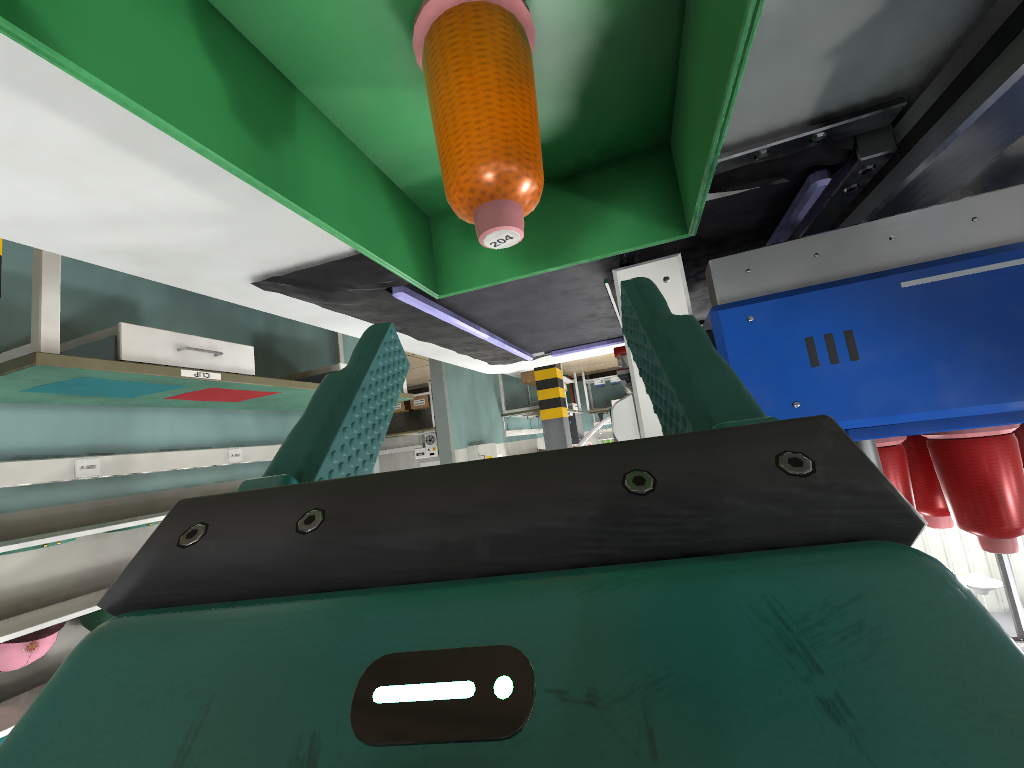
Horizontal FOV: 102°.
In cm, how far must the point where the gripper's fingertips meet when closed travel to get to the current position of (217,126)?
16.1

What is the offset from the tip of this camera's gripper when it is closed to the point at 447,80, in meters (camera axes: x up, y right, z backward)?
(0.122, -0.029, -0.046)

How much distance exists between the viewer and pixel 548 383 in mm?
5026

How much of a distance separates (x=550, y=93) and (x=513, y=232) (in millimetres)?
131

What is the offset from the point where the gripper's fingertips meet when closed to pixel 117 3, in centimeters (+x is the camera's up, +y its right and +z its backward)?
(11.7, -14.2, 0.0)

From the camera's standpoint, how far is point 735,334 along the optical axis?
373mm

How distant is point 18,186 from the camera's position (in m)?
0.289

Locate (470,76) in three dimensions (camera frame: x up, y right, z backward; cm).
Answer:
(14.2, -1.9, -19.2)

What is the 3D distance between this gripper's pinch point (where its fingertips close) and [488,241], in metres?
0.077

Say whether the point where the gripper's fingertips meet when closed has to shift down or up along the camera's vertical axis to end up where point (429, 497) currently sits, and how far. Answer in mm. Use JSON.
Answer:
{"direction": "down", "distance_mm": 39}

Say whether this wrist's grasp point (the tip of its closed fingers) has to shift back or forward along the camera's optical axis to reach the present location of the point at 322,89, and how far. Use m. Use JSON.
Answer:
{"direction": "forward", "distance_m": 0.091}

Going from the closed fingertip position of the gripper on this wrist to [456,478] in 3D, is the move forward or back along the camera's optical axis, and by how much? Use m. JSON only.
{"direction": "back", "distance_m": 0.085}

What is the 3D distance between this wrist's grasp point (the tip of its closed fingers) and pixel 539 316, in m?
0.599

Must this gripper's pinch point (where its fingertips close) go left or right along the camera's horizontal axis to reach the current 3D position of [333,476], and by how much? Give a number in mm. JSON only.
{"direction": "left", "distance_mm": 41}

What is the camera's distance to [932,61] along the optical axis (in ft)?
0.943

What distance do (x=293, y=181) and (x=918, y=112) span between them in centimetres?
44.0

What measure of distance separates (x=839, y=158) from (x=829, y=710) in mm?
458

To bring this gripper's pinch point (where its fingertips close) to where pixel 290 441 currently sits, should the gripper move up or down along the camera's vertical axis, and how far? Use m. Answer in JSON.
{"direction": "down", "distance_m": 0.035}

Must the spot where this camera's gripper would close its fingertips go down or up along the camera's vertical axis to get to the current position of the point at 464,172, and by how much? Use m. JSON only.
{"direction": "up", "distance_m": 0.077}

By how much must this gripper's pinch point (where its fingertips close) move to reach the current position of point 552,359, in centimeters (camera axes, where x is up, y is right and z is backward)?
(5.1, 12.0, -106.9)
